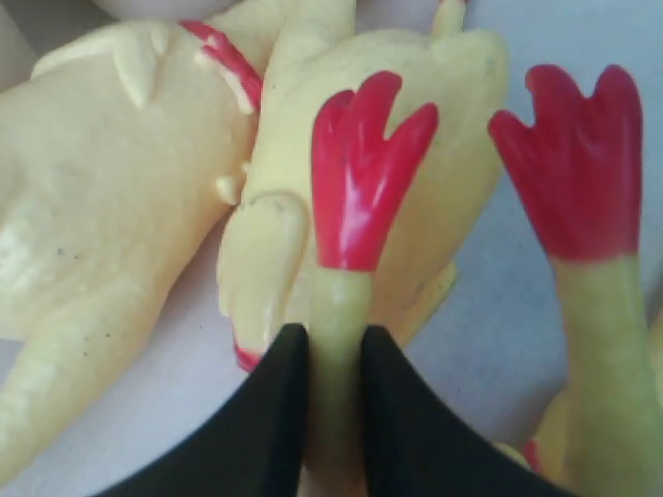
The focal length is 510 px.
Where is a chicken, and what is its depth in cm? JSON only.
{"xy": [127, 137], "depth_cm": 15.8}
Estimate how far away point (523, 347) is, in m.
0.21
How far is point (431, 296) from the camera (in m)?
0.17
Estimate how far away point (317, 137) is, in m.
0.11
